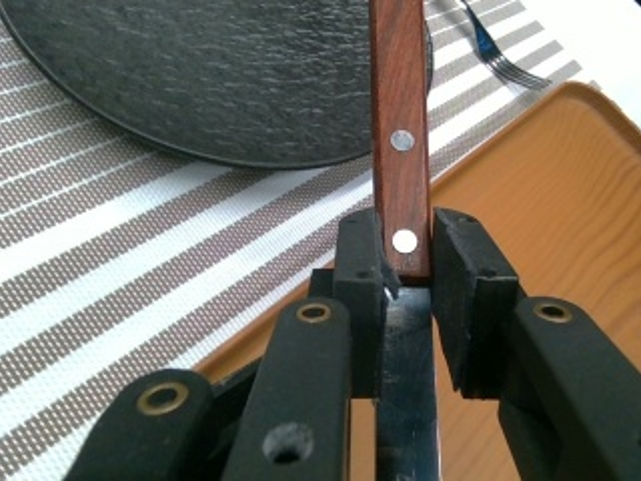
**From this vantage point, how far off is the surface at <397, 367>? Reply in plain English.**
The range from the camera to the surface at <397, 367> is 0.091 m.

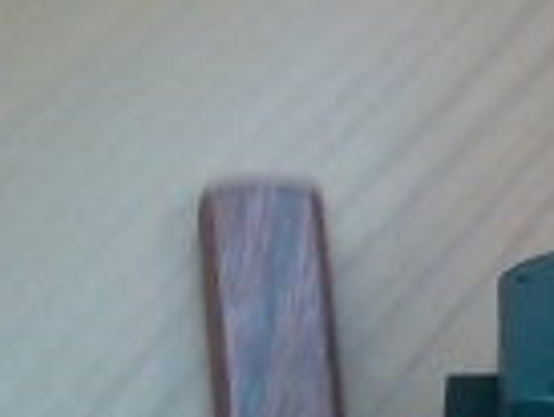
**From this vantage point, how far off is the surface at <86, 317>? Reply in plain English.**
The range from the camera to the surface at <86, 317> is 0.122 m.

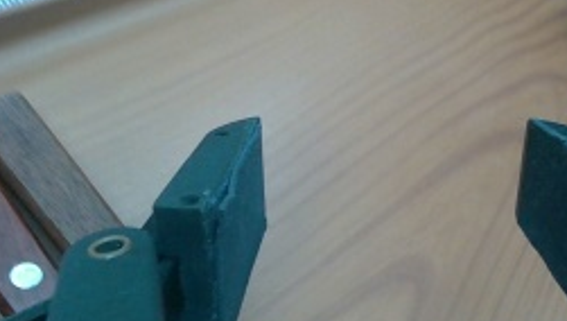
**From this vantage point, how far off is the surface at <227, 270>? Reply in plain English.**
The range from the camera to the surface at <227, 270> is 0.079 m.

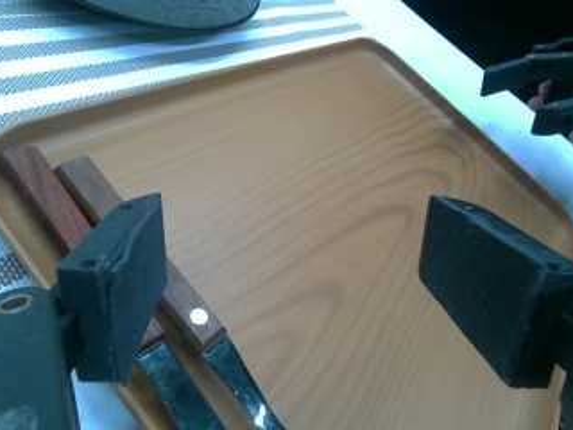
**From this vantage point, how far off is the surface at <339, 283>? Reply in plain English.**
The range from the camera to the surface at <339, 283> is 0.204 m.

